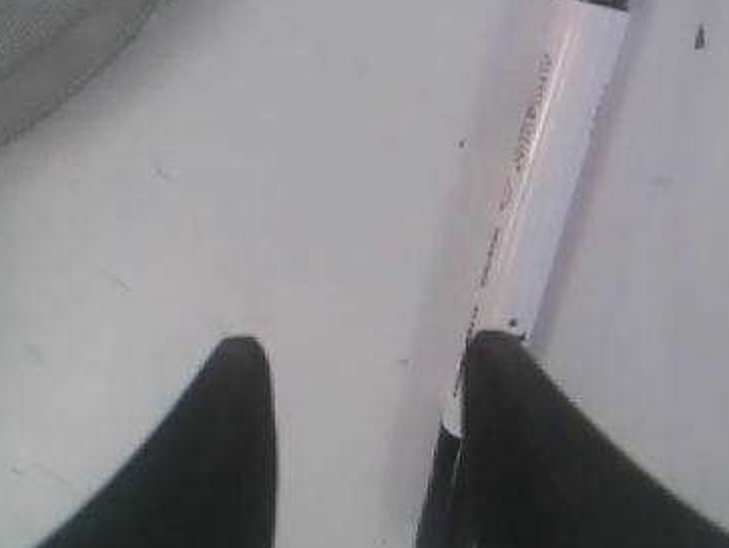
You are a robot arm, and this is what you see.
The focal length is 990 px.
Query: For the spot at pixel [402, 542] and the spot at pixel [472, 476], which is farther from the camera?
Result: the spot at pixel [402, 542]
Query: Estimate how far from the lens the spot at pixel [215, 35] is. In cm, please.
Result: 22.5 centimetres
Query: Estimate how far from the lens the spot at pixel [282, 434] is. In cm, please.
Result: 24.8 centimetres
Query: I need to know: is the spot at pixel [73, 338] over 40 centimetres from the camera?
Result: no
